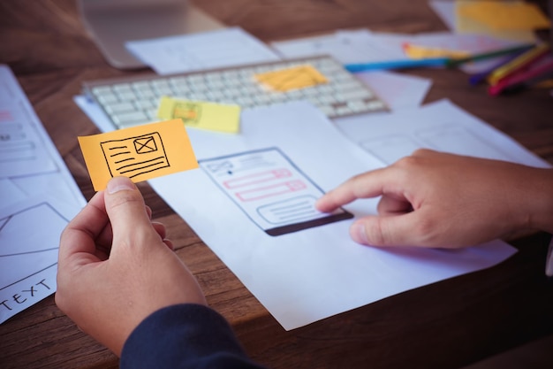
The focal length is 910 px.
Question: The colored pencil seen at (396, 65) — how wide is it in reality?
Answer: 1 cm

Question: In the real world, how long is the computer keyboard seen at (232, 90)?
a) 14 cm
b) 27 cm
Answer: b

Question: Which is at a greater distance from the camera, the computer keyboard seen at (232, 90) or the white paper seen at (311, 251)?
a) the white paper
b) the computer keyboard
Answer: b

